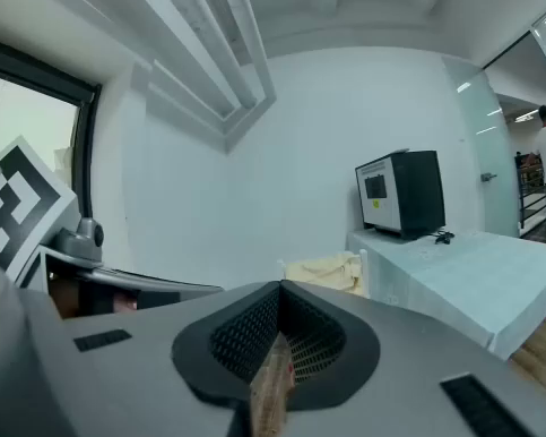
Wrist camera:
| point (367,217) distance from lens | 111.1 cm. |
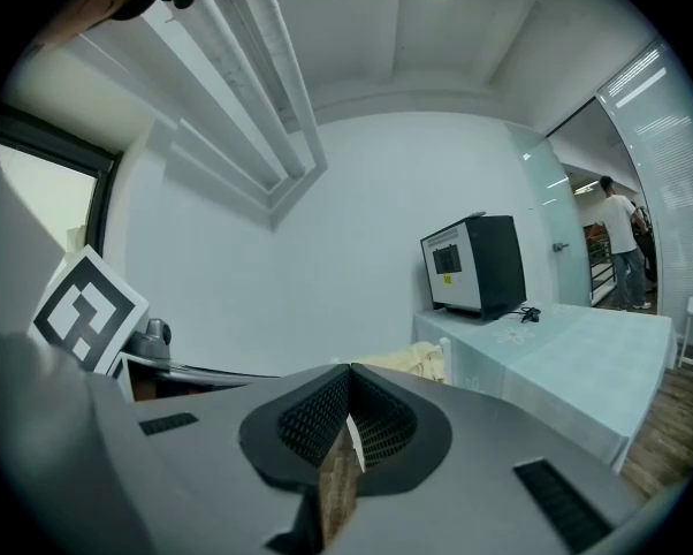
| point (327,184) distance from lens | 127.8 cm. |
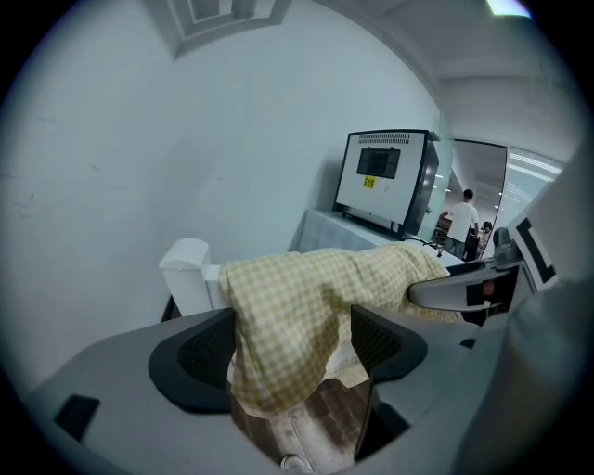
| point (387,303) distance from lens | 10.1 cm. |
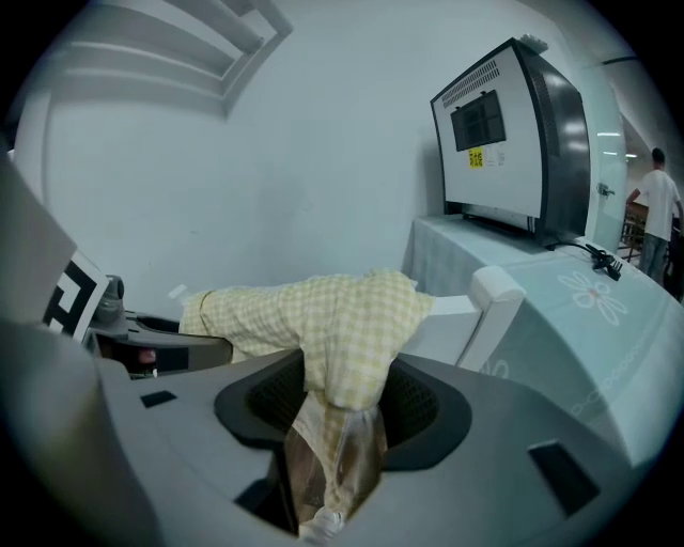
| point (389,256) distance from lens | 85.9 cm. |
